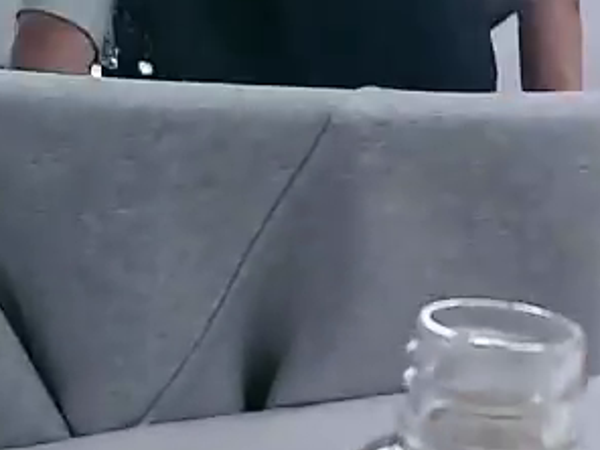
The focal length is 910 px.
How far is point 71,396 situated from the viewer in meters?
0.518

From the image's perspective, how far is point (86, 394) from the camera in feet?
1.694

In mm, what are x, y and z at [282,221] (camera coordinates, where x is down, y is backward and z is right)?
(-1, -484, -9)

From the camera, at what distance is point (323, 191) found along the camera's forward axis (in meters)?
0.478

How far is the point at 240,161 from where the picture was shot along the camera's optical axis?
0.470m

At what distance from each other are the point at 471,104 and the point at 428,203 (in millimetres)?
56

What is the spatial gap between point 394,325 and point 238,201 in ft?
0.371

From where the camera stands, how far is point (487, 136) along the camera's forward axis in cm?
47.8

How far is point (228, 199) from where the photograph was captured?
47.8 centimetres

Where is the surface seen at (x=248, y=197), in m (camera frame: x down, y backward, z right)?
(-0.014, -0.477, -0.026)

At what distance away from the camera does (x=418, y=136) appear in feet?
1.554

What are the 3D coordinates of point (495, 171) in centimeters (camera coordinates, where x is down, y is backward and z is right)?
(-2.9, -48.5, 10.4)

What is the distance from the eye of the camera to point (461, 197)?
488mm

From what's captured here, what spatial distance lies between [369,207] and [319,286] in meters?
0.053

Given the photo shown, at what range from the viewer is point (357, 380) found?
1.723 ft

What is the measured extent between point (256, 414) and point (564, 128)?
242 mm

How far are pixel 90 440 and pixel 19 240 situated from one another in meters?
0.123

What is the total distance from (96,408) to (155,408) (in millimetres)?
31
